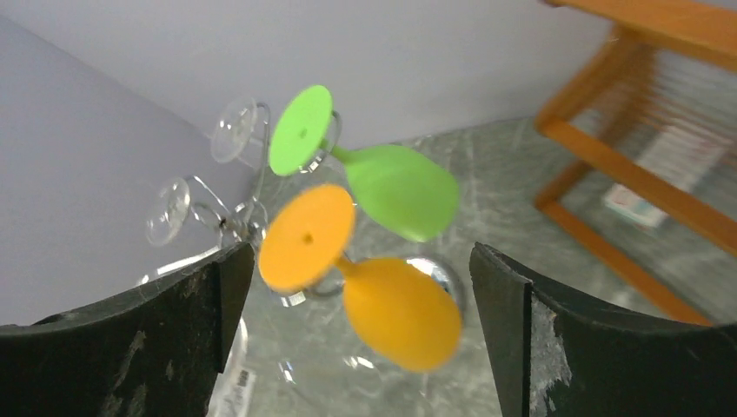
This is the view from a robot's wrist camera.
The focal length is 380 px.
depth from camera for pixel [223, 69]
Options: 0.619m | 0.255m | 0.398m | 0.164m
0.619m
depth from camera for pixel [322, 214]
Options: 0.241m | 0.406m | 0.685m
0.241m
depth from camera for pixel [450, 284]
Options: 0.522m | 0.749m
0.522m
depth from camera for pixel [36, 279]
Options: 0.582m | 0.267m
0.582m
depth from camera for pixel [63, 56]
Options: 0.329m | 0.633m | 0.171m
0.633m
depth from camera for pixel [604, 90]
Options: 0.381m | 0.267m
0.381m
